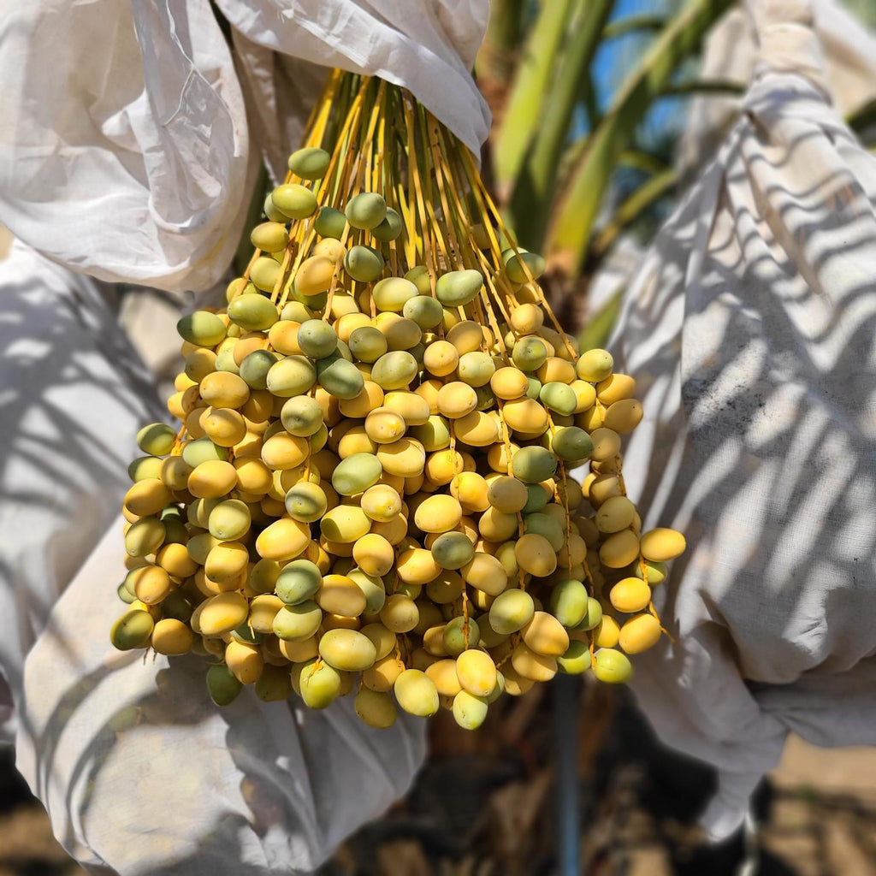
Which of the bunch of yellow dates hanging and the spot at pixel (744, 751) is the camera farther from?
The spot at pixel (744, 751).

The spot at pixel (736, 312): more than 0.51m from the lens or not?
Yes.

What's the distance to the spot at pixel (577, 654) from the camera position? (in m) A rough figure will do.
Around 0.80m.

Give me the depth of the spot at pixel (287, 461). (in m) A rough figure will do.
Around 0.73m.

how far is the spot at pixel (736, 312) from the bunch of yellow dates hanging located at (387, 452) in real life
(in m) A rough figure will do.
Around 0.33m.

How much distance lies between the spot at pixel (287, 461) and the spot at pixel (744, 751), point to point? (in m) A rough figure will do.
Around 0.51m.

